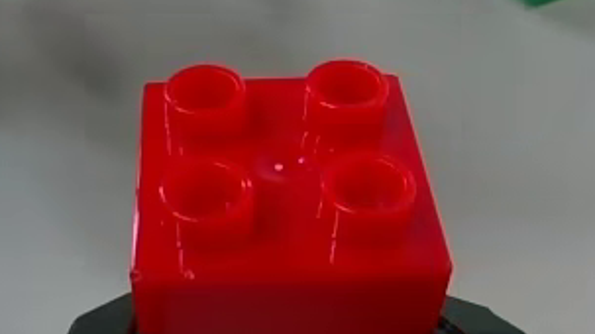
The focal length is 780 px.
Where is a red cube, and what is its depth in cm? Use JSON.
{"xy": [291, 258], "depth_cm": 7.5}
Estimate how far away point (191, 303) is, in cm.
7.7
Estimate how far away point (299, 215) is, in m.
0.078
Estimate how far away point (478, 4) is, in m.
0.243
